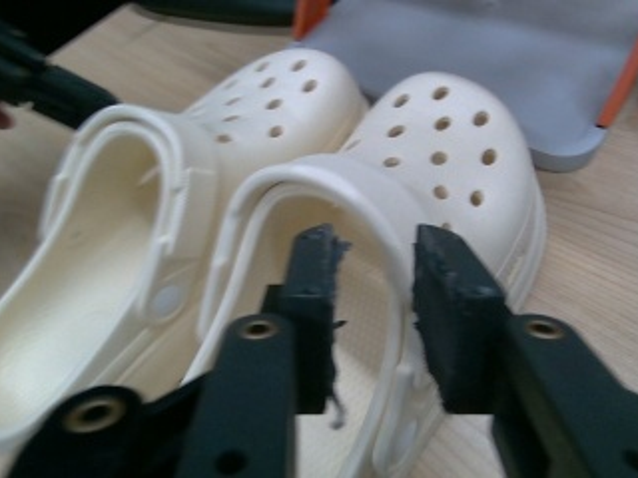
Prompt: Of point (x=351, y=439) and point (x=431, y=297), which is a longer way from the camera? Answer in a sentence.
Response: Given point (x=351, y=439) and point (x=431, y=297), the farther one from the lens is point (x=351, y=439).

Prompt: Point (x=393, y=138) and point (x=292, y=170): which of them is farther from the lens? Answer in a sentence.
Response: Of point (x=393, y=138) and point (x=292, y=170), the more distant from the viewpoint is point (x=393, y=138).

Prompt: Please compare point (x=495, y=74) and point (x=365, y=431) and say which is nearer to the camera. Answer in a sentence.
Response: Depth-wise, of point (x=495, y=74) and point (x=365, y=431), the nearer is point (x=365, y=431).

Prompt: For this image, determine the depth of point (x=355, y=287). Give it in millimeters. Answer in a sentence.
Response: Along the camera's viewing axis, point (x=355, y=287) is 231 millimeters out.

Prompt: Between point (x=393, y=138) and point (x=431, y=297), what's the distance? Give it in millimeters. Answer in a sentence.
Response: Point (x=393, y=138) and point (x=431, y=297) sit about 121 millimeters from each other.

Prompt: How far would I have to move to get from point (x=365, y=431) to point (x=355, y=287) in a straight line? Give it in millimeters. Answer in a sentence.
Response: The distance from point (x=365, y=431) to point (x=355, y=287) is 102 millimeters.

